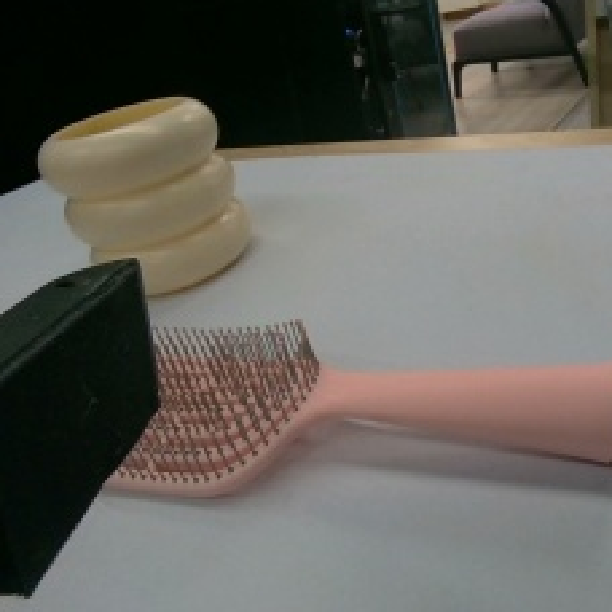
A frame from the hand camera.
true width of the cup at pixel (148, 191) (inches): 3.8
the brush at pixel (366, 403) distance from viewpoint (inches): 7.9
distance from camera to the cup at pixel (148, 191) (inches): 12.7
